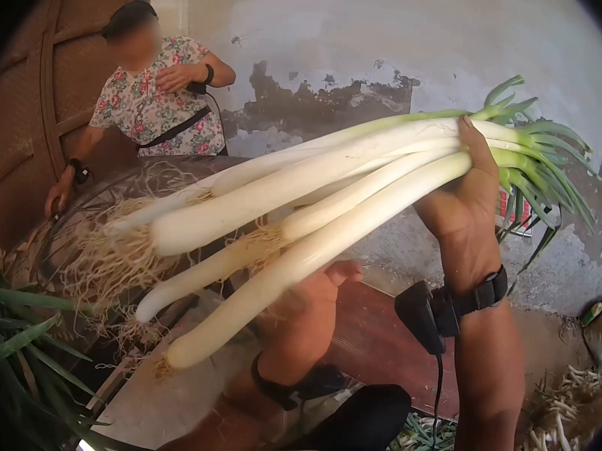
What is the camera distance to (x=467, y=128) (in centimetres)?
14.9

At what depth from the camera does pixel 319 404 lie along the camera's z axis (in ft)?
2.085

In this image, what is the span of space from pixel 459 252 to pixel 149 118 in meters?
0.908

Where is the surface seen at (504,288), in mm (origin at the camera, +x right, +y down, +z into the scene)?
(179, 55, 139)

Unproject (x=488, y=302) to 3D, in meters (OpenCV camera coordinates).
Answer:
(0.156, 0.064, 0.138)

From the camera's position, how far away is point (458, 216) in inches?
6.20

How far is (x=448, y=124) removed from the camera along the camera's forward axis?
0.496 ft

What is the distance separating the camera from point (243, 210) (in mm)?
94

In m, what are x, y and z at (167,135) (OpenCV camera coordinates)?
(-0.485, -0.326, 0.690)

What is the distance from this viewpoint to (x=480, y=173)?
0.146m

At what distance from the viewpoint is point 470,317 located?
0.146 meters

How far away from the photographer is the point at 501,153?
170 mm

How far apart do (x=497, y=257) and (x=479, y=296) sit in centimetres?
4.0

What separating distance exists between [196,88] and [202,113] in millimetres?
165

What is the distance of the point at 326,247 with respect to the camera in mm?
133
